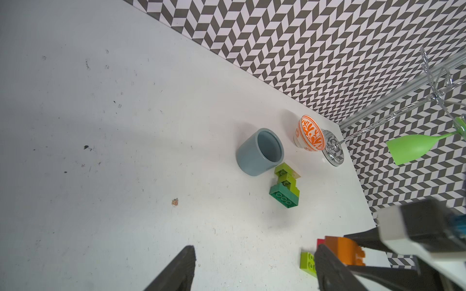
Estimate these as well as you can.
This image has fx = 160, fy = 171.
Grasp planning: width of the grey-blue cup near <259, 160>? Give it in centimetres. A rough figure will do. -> About 7 cm.
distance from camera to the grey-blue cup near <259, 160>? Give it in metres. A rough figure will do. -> Close to 0.31 m.
